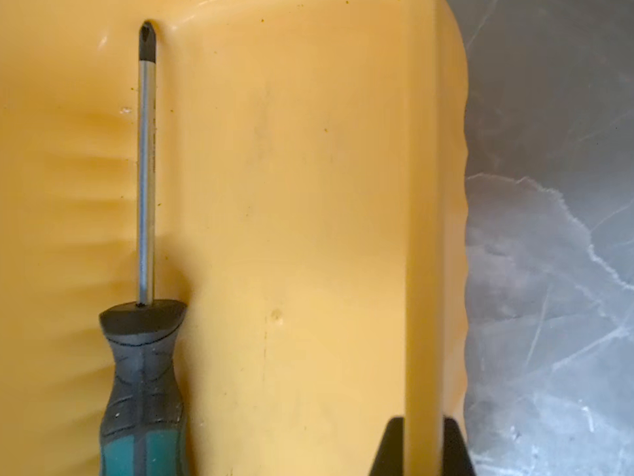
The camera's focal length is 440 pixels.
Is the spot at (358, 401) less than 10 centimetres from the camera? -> Nope
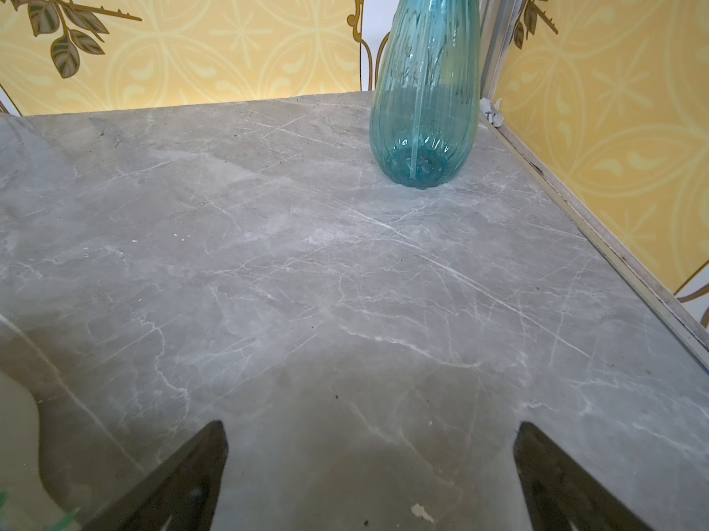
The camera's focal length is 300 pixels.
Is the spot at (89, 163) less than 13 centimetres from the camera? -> Nope
